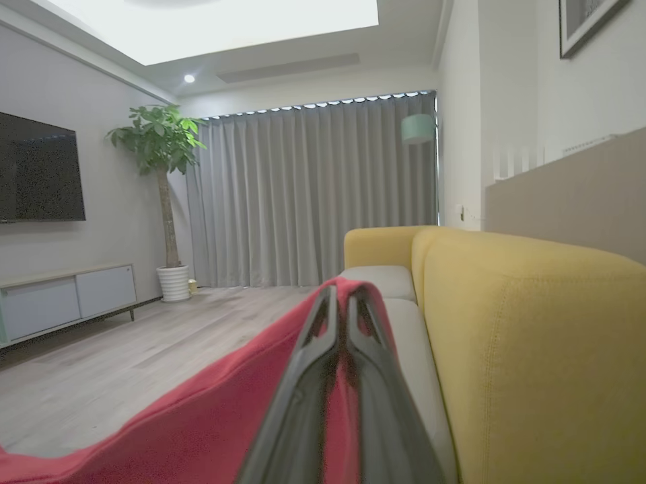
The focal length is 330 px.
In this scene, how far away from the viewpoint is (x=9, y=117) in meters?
2.36

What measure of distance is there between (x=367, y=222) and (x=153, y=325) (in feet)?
7.91

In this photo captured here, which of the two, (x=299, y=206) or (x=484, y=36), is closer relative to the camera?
(x=484, y=36)

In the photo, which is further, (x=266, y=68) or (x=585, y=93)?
(x=266, y=68)

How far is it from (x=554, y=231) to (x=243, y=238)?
12.169 feet

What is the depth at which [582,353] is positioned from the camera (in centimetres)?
43.6

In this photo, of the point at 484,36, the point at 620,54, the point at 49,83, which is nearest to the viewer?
the point at 620,54

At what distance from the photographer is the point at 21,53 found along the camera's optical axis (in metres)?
2.52

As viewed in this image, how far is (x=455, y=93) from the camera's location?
2.45m

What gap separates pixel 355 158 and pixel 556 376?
3.62m

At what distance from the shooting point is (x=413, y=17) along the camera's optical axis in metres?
2.89

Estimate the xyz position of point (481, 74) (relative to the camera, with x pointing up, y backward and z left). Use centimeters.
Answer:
(85.8, -171.5, -81.3)

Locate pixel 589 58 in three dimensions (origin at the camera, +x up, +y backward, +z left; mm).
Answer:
(679, -1185, -979)

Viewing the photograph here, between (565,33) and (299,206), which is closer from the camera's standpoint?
(565,33)

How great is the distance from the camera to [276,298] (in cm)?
341.2

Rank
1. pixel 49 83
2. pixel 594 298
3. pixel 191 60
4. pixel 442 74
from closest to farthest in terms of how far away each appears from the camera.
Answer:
pixel 594 298, pixel 49 83, pixel 442 74, pixel 191 60

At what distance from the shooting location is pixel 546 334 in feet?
1.48

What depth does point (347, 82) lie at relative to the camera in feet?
12.68

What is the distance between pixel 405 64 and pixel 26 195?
3.65 meters

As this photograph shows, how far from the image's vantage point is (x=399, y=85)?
3.75m

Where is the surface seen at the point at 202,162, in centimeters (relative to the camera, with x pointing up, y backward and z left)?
(99.0, -430.6, 150.7)

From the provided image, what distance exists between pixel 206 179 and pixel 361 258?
2425mm

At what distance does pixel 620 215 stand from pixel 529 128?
1.27 metres
